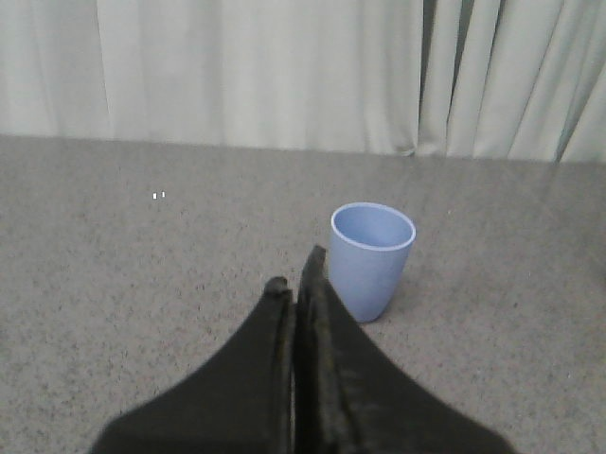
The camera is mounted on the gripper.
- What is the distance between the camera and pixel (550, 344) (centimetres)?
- 46.6 cm
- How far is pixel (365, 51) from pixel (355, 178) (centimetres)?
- 19.9 cm
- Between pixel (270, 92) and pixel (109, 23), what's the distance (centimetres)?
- 25.3 cm
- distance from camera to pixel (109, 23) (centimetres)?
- 67.9 cm
